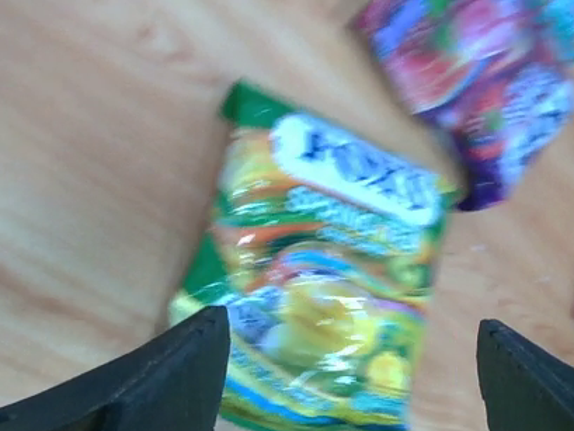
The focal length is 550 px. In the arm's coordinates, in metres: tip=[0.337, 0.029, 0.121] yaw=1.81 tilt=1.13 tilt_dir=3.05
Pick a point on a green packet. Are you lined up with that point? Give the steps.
Green packet: at (319, 253)
Spot straight below the gripper: (206, 328)
Gap right in the picture ≈ 0.039 m
Gap up in the picture ≈ 0.035 m
Picture right, in the arm's axes = (cos(yaw), sin(yaw)) = (cos(1.81), sin(1.81)) = (-0.237, 0.972)
Picture up, in the arm's axes = (-sin(yaw), cos(yaw)) = (-0.972, -0.237)
Move = gap right * picture right + gap up * picture up = 0.039 * (-0.237, 0.972) + 0.035 * (-0.972, -0.237) = (-0.043, 0.030) m
New position = tip + move = (0.337, 0.029) + (-0.043, 0.030) = (0.294, 0.059) m
Length of the move = sqrt((-0.043)^2 + 0.030^2) = 0.052 m
Lined up (within 0.02 m)? 0.052 >= 0.02, so no
